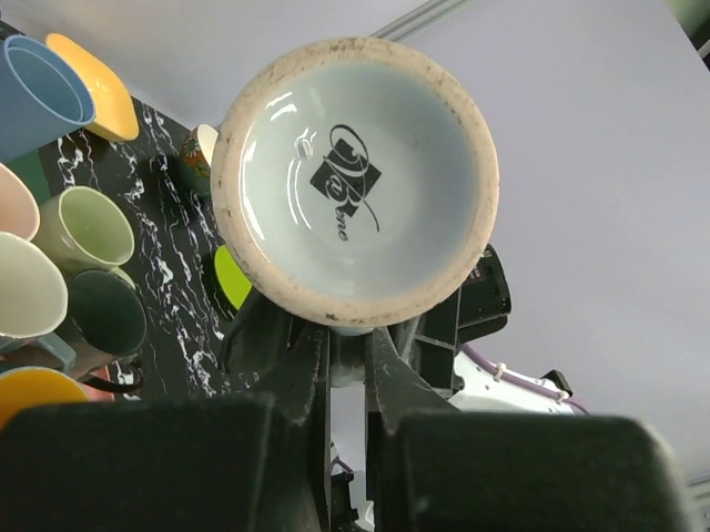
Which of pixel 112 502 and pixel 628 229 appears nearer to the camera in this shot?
pixel 112 502

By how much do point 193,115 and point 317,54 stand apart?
3.115 ft

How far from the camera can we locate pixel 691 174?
2.530 feet

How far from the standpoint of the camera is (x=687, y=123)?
77.1 centimetres

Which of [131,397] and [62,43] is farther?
[62,43]

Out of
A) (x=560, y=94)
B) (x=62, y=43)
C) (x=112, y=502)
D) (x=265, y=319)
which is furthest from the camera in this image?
(x=560, y=94)

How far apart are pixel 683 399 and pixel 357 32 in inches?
37.07

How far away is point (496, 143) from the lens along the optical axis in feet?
2.818

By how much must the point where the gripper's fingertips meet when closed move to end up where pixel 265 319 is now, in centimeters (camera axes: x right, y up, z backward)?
(-3.4, 0.0, -2.0)

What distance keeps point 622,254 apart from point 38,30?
1017 millimetres

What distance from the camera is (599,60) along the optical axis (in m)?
0.806

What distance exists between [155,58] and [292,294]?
2.668ft

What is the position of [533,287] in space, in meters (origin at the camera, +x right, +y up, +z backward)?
(0.344, -0.034, -0.841)

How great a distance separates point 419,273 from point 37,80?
50.0 centimetres

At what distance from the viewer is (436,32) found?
889 millimetres

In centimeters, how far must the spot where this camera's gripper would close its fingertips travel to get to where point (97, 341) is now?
36.5

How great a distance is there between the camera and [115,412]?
34 mm

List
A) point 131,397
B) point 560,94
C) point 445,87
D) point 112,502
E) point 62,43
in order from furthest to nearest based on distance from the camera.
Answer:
point 560,94, point 62,43, point 131,397, point 445,87, point 112,502

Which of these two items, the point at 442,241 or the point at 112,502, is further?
the point at 442,241

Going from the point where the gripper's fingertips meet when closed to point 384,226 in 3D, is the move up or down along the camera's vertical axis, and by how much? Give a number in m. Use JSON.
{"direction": "up", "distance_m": 0.029}

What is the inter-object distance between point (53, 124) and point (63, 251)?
0.118m

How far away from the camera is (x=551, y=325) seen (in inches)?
32.75

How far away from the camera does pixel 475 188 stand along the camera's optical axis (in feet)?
0.311

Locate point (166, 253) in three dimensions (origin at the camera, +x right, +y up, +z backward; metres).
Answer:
(-0.297, 0.026, -0.674)

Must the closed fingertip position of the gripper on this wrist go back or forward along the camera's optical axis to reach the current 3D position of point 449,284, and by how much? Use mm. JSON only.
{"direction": "back", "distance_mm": 52}

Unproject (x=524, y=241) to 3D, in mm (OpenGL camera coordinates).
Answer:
(328, 57, -844)

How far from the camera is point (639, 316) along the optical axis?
79.4 cm
